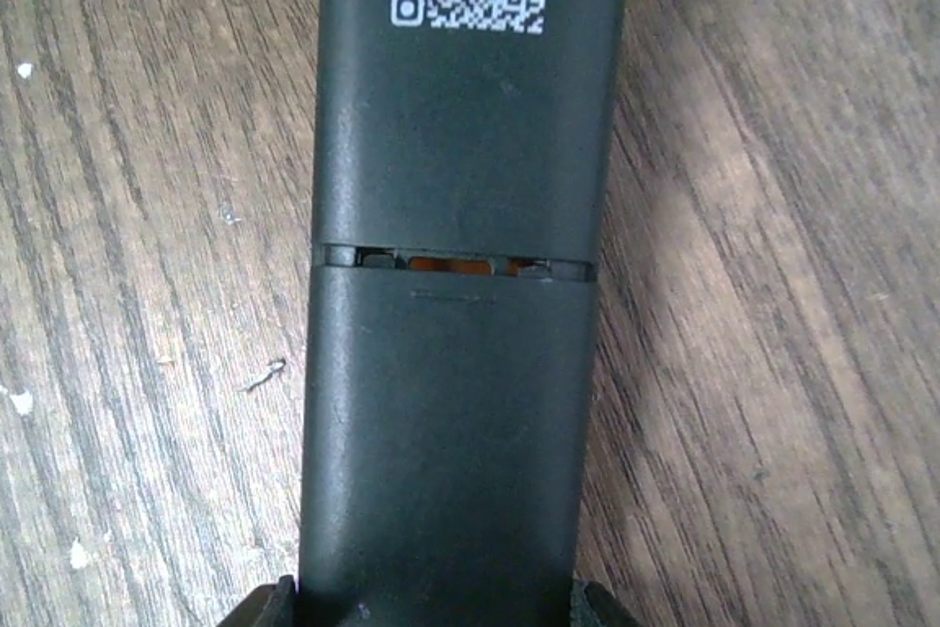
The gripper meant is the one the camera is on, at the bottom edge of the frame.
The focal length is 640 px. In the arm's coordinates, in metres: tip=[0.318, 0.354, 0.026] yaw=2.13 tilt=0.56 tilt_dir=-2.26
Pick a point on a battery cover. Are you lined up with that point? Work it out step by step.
Battery cover: at (441, 474)
Spot straight below the gripper: (456, 621)
Error right in the image ≈ 0.000 m
Error up in the image ≈ 0.023 m
Image right, in the arm's axes = (cos(yaw), sin(yaw)) = (cos(2.13), sin(2.13)) = (-0.531, 0.848)
Image up, in the arm's axes = (-sin(yaw), cos(yaw)) = (-0.848, -0.531)
Move = error right × image right + error up × image up = 0.000 × (-0.531, 0.848) + 0.023 × (-0.848, -0.531) = (-0.020, -0.012) m
Goal = tip + move = (0.318, 0.354) + (-0.020, -0.012) = (0.298, 0.342) m
Length of the move = √((-0.020)² + (-0.012)²) = 0.023 m
Lined up (within 0.02 m)? 0.023 ≥ 0.02, so no
